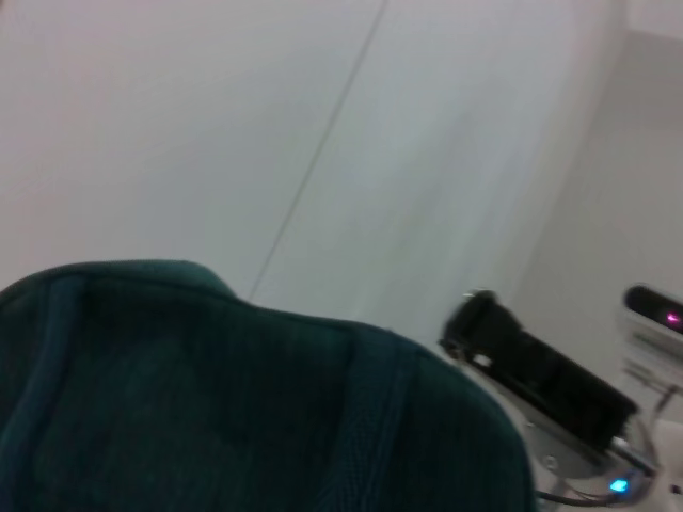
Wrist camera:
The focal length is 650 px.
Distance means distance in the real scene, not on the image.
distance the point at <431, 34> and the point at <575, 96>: 66.9 cm
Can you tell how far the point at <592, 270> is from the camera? 149.6 cm
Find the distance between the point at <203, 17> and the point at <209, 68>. 4.0 cm
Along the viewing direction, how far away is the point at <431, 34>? 80.4 cm
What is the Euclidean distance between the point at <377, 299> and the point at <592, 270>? 75.6 cm
